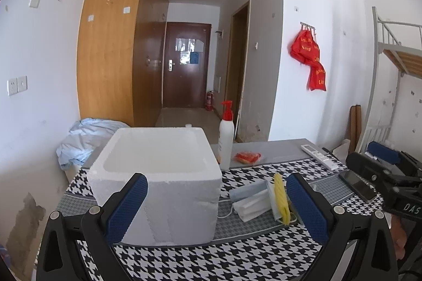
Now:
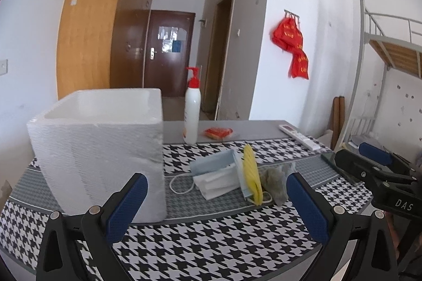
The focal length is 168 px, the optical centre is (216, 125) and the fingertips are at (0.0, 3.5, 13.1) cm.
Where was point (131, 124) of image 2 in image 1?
[199, 180]
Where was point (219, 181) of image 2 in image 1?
[255, 207]
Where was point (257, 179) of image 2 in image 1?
[286, 203]
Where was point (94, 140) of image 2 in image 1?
[165, 193]
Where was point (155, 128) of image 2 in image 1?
[218, 181]
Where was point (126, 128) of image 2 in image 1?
[195, 183]
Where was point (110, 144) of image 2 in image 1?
[179, 195]
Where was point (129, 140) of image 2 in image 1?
[196, 191]
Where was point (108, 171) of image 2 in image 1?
[174, 213]
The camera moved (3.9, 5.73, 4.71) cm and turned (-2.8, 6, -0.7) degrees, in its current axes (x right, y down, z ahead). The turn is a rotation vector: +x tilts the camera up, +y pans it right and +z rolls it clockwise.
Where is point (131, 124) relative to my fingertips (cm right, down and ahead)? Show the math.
In image 1: (199, 180)
Lens distortion: too large to triangulate
Estimated depth ≈ 14.4 cm
Right of the camera ≈ -8.0 cm
Down from the camera ≈ -0.1 cm
From the fingertips = (right, down, depth) - fingertips = (-8.0, -0.1, 14.4) - (0.0, 3.5, 13.1) = (-8.0, -3.6, 1.3) cm
Between the fingers? no
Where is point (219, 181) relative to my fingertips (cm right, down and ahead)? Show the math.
In image 1: (255, 207)
Lens distortion: too large to triangulate
Estimated depth ≈ 28.6 cm
Right of the camera ≈ 0.6 cm
Down from the camera ≈ 10.0 cm
From the fingertips = (right, down, depth) - fingertips = (0.6, 10.0, 28.6) - (0.0, 3.5, 13.1) = (0.6, 6.5, 15.5) cm
Between the fingers? no
